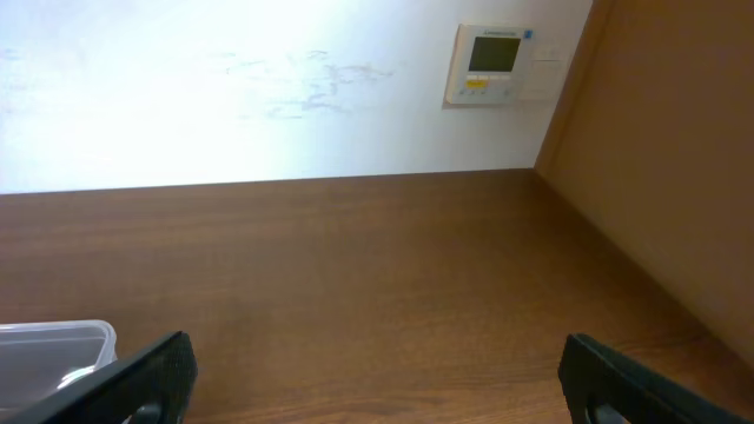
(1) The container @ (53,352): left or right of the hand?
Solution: left
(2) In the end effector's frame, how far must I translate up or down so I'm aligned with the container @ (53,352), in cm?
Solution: down by 14.9 cm
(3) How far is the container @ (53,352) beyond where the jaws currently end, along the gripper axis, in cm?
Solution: 14.6 cm
